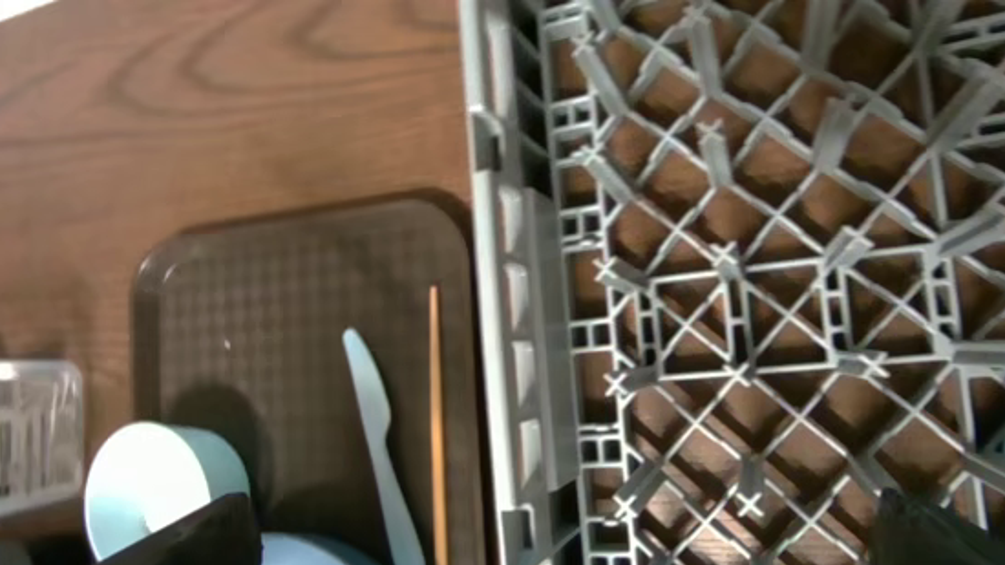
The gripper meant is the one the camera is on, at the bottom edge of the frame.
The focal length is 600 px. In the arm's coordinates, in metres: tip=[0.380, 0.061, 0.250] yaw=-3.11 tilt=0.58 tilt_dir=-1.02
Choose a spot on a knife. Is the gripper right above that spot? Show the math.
Knife: pixel (362, 366)
Where the gripper would land: (707, 420)
Offset right in the picture ≈ -0.230 m
Offset up in the picture ≈ 0.027 m
Picture right, in the arm's axes = (cos(yaw), sin(yaw)) = (cos(-3.11), sin(-3.11)) = (-1.000, -0.032)
Picture up, in the arm's axes = (-sin(yaw), cos(yaw)) = (0.032, -1.000)
Move = offset right * picture right + offset up * picture up = -0.230 * (-1.000, -0.032) + 0.027 * (0.032, -1.000) = (0.231, -0.020) m
Target = tip + move = (0.380, 0.061) + (0.231, -0.020) = (0.611, 0.041) m
Length of the move = sqrt(0.231^2 + (-0.020)^2) = 0.232 m
Lined up (within 0.02 m)? 0.232 >= 0.02, so no
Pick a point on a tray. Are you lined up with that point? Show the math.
Tray: pixel (253, 289)
Where the gripper would land: (707, 420)
Offset right in the picture ≈ -0.333 m
Offset up in the picture ≈ 0.084 m
Picture right, in the arm's axes = (cos(yaw), sin(yaw)) = (cos(-3.11), sin(-3.11)) = (-1.000, -0.032)
Picture up, in the arm's axes = (-sin(yaw), cos(yaw)) = (0.032, -1.000)
Move = offset right * picture right + offset up * picture up = -0.333 * (-1.000, -0.032) + 0.084 * (0.032, -1.000) = (0.336, -0.073) m
Target = tip + move = (0.380, 0.061) + (0.336, -0.073) = (0.716, -0.012) m
Length of the move = sqrt(0.336^2 + (-0.073)^2) = 0.344 m
Lined up (within 0.02 m)? 0.344 >= 0.02, so no
